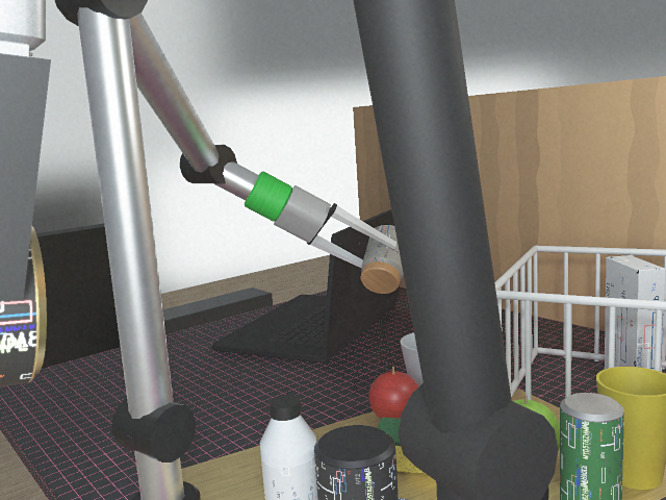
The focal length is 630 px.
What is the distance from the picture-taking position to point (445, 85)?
1.299ft

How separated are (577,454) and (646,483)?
0.531 feet

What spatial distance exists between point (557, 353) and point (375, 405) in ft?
1.21

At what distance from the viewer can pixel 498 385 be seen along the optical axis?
458 millimetres

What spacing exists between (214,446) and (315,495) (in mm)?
236

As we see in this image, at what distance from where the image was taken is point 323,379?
1.00m

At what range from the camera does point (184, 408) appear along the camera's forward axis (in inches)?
24.17

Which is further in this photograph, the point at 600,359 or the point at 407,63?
the point at 600,359

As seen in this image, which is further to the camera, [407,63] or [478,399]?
[478,399]

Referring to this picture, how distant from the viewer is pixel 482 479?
0.44 meters

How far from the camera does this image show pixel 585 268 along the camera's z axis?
44.59 inches

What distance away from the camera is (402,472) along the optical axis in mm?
718

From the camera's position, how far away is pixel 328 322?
1041 mm

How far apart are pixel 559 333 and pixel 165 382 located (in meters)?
0.77

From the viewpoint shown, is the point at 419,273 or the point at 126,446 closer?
the point at 419,273

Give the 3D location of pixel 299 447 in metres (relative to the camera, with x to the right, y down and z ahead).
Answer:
(-0.032, 0.186, 0.595)

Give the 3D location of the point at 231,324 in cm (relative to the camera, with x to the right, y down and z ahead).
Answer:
(-21.2, 15.5, 131.3)
